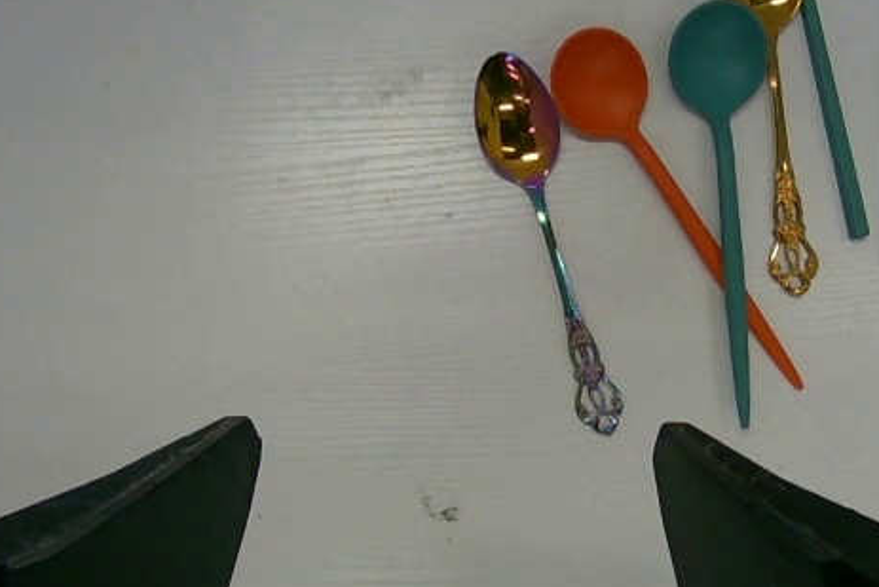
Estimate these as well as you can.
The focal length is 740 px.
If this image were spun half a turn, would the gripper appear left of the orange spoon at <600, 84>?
No
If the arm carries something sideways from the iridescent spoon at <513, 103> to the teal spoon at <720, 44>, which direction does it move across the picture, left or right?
Right
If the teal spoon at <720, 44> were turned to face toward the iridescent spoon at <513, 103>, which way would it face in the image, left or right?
Left
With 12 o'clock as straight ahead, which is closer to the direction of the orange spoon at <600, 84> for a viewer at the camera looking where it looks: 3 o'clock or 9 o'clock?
3 o'clock
